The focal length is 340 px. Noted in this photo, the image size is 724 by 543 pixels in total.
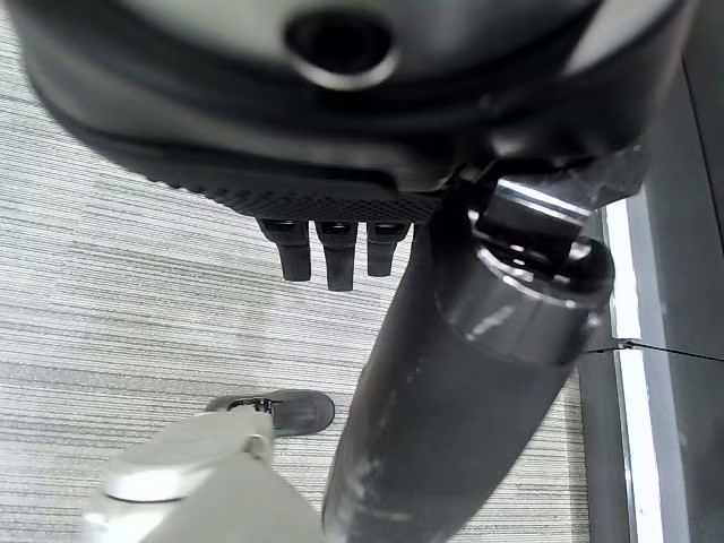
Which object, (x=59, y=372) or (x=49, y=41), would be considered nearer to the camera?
(x=49, y=41)

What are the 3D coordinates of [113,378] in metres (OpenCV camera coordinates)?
(-0.374, 0.133, 0.490)

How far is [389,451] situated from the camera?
8.0 cm

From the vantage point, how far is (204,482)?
0.527ft

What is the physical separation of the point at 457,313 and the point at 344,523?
8.1 cm

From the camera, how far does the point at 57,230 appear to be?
1.673 feet

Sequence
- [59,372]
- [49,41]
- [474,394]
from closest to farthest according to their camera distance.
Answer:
1. [49,41]
2. [474,394]
3. [59,372]

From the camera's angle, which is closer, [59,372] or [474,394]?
[474,394]

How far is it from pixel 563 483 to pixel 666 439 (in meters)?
0.201

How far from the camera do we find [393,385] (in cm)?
7.6

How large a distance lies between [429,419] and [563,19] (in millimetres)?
67

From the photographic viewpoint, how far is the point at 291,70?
4.9 centimetres

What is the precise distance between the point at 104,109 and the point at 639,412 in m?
0.713

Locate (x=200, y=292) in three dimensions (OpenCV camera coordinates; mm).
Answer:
(-280, 12, 546)

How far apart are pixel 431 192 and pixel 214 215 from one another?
591 mm

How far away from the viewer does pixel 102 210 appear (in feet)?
1.747

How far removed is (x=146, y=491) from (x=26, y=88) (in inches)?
28.53

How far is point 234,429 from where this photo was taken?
22.0cm

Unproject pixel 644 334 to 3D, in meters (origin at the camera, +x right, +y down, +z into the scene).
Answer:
(0.439, 0.082, 0.567)

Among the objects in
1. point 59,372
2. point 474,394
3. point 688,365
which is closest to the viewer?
point 474,394

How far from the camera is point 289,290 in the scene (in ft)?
1.918

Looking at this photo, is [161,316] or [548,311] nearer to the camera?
[548,311]

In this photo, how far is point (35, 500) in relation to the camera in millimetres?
436
